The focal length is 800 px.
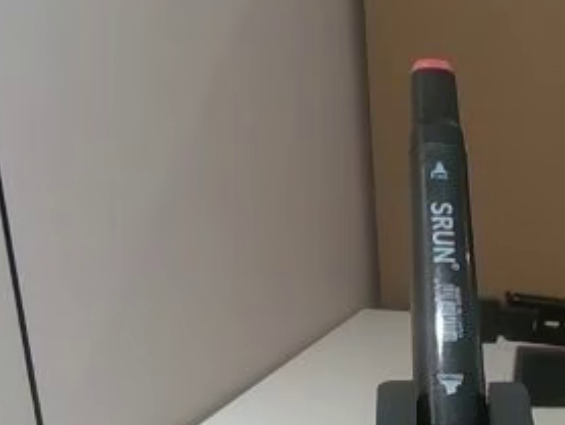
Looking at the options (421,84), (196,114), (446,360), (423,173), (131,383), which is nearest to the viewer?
(446,360)

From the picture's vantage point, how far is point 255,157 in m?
0.690

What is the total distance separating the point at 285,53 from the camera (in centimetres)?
72.2

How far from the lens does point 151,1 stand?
57.8 centimetres

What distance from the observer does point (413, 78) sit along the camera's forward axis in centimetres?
22.5

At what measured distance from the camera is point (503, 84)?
2.428ft

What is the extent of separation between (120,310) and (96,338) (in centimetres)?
2.8

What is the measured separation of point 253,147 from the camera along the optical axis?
690 mm

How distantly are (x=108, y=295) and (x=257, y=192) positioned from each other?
0.597 feet

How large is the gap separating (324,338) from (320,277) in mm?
60

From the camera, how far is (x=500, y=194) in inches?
30.11

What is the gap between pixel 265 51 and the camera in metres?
0.697

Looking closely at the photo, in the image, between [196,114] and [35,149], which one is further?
[196,114]

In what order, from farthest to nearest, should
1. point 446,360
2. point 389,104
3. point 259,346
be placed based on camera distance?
point 389,104, point 259,346, point 446,360

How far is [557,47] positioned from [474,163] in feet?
0.453

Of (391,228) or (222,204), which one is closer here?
(222,204)

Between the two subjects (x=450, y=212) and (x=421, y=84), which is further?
(x=421, y=84)

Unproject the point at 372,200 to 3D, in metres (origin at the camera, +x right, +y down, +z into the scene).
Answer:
(0.099, -0.013, 0.865)

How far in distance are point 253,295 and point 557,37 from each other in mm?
358

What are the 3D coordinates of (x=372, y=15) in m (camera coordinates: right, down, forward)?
(0.091, -0.197, 0.802)

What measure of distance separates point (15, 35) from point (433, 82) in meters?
0.335

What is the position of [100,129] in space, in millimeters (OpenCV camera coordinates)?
(-114, -53, 544)

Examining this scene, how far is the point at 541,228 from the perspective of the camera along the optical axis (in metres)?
0.748
